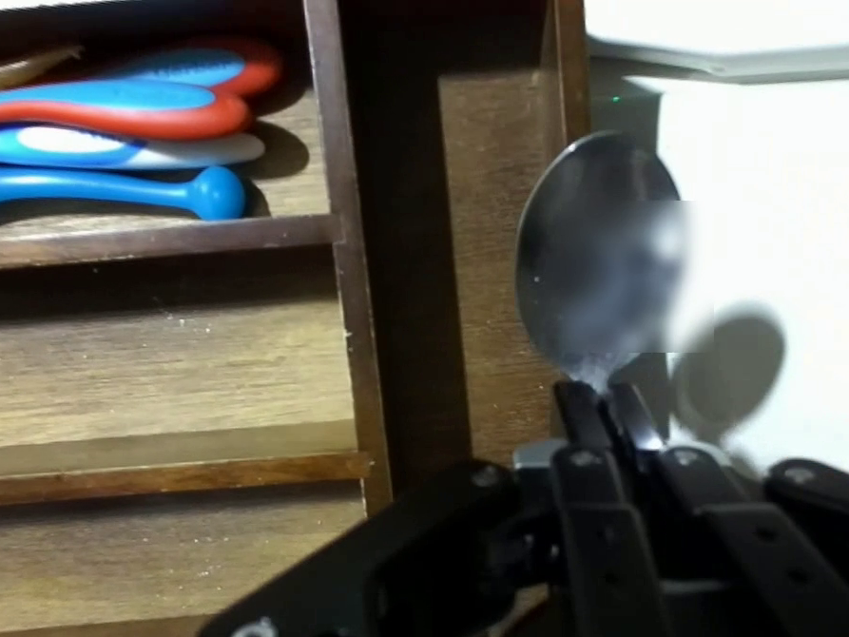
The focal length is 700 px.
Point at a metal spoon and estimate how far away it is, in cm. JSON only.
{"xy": [602, 257], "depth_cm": 17.2}
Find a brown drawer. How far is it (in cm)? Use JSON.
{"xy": [569, 76], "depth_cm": 19.9}
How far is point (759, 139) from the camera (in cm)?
25.2
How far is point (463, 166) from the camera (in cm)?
24.2
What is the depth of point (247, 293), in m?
0.25
